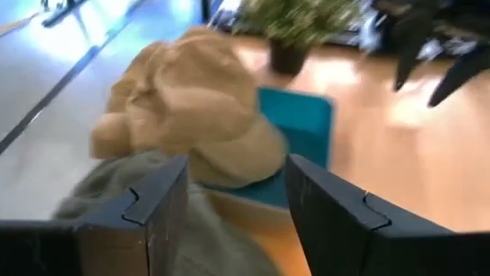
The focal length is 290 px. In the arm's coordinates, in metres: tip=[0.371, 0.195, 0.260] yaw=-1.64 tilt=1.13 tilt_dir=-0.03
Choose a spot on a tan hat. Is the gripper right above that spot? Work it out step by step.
Tan hat: at (184, 107)
Going straight down, the gripper lands: below the image
Offset right in the image ≈ -0.040 m
Offset up in the image ≈ 0.150 m
Image right, in the arm's axes = (cos(yaw), sin(yaw)) = (cos(-1.64), sin(-1.64)) = (-0.069, -0.998)
Image up, in the arm's axes = (-sin(yaw), cos(yaw)) = (0.998, -0.069)
Move = offset right · image right + offset up · image up = -0.040 · (-0.069, -0.998) + 0.150 · (0.998, -0.069) = (0.152, 0.030) m
Target = tip + move = (0.371, 0.195) + (0.152, 0.030) = (0.523, 0.225) m
Distance to move = √(0.152² + 0.030²) = 0.155 m
Lined up (within 0.02 m)? 0.155 ≥ 0.02, so no
